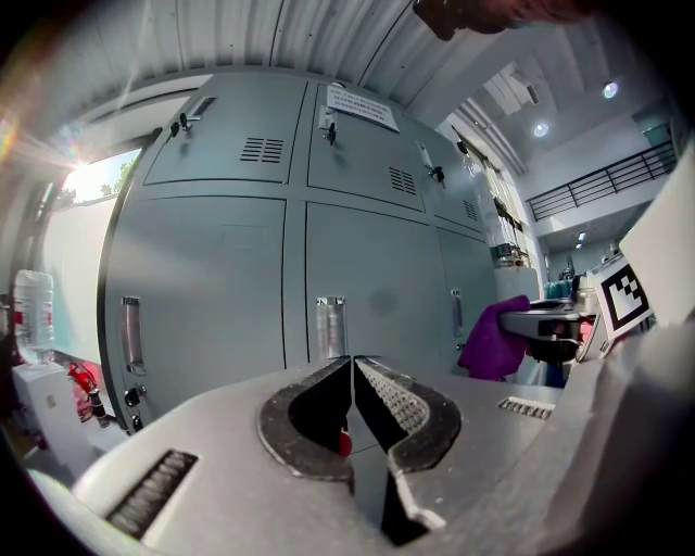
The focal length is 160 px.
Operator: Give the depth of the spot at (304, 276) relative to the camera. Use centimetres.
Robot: Roughly 21.9 centimetres.
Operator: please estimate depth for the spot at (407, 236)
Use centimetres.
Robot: Its depth is about 30.2 centimetres.
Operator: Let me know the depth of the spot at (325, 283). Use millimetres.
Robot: The camera is 228 millimetres from the spot at (325, 283).
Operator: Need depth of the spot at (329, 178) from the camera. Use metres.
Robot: Somewhere near 0.258 metres.
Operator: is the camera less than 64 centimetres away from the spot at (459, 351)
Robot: Yes.
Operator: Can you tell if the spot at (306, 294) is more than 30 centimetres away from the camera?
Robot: No.
